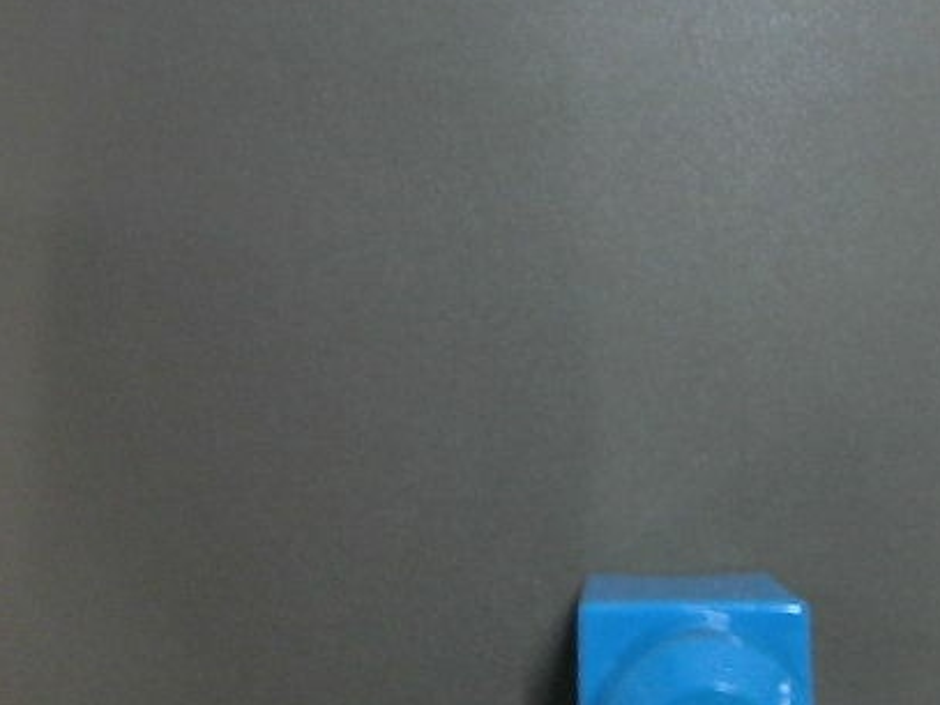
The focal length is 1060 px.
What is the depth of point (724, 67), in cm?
20.7
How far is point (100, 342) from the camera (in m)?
0.19
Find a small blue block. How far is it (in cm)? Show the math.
Position in the image: (692, 662)
Endpoints: (579, 669), (809, 669)
Size in pixels = 809 - 579 = 230 px
Actual size ≈ 3.4 cm
Distance = focal length × actual size / size in pixels = 1060 × 3.4 / 230 = 15.7 cm
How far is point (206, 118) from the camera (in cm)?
19.9
